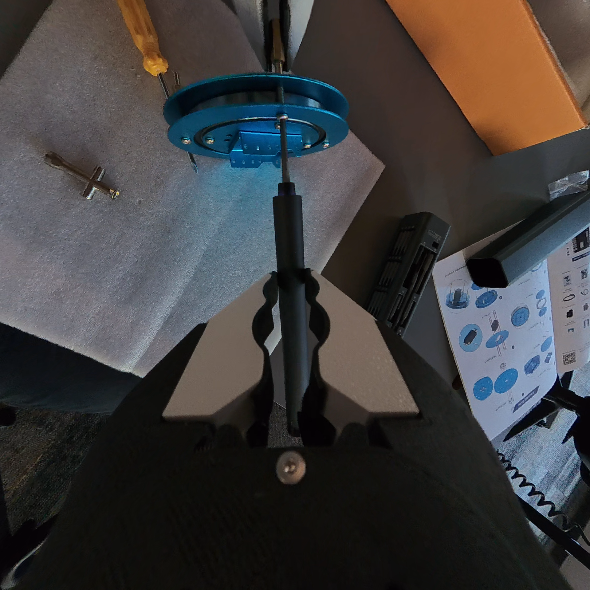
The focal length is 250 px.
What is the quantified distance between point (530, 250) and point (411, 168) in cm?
17.6

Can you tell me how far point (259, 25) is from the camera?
0.116m

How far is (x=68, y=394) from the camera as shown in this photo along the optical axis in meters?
0.352

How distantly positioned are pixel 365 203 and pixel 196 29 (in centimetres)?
20.9

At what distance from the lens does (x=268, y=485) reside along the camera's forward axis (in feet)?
0.156

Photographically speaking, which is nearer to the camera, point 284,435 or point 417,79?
point 417,79

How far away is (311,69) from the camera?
0.235 metres

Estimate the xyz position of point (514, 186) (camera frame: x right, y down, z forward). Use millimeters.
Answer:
(300, -149, 338)

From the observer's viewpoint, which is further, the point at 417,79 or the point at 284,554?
the point at 417,79

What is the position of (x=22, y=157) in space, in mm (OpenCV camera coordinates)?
(-199, -100, 181)

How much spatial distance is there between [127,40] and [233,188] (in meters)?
0.126

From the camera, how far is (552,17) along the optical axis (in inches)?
9.42

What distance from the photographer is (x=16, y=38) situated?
0.172 metres

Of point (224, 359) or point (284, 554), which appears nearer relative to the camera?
point (284, 554)

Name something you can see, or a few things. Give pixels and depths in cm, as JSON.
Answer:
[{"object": "orange box", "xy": [478, 64], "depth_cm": 24.5}, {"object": "yellow-handled screwdriver", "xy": [142, 41], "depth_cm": 18.0}, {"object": "screw", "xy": [282, 116], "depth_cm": 12.4}, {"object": "blue assembly", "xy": [223, 127], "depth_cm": 13.8}, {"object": "dark electric screwdriver", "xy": [287, 242], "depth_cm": 14.0}]

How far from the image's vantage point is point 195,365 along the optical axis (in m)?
0.077

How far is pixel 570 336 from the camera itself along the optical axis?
41.1cm

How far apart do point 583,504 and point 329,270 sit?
3.241 meters
